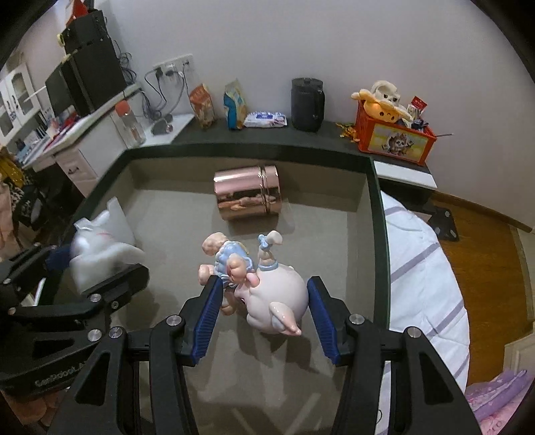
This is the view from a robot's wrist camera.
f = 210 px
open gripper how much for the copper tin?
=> Approximately 5.1 cm.
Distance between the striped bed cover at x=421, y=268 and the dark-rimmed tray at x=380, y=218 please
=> Straight line: 8.3 cm.
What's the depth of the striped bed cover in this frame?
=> 14.5 cm, roughly.
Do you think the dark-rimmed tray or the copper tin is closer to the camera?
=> Looks like the dark-rimmed tray.
